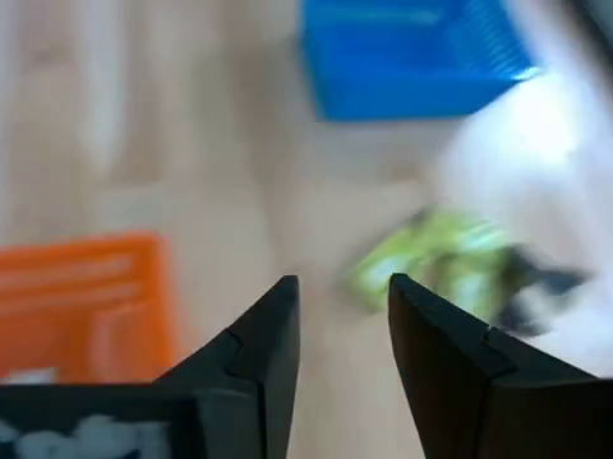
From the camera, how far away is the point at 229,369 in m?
0.061

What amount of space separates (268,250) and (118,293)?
8.4 centimetres

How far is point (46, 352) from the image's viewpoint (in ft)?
0.653

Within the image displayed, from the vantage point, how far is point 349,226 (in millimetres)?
263

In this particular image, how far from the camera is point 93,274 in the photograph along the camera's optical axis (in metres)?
0.186

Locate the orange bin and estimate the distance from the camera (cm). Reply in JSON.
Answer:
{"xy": [28, 313], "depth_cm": 19.8}

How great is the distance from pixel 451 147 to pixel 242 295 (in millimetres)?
191

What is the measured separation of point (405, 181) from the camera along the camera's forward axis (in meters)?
0.287

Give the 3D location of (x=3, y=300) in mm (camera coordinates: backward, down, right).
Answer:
(-184, 31, -134)

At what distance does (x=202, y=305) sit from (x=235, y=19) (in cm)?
22.2

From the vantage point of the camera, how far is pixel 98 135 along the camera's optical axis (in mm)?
254

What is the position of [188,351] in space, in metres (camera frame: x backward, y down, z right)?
(-0.214, 0.063, -0.060)

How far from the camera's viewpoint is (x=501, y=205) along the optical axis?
0.296 meters

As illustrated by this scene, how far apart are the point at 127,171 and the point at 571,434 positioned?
0.251 meters

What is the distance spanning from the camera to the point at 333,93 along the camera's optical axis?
259 mm

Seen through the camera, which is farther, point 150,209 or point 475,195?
point 475,195

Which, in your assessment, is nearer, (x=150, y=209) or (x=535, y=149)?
(x=150, y=209)

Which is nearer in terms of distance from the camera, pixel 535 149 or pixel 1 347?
pixel 1 347
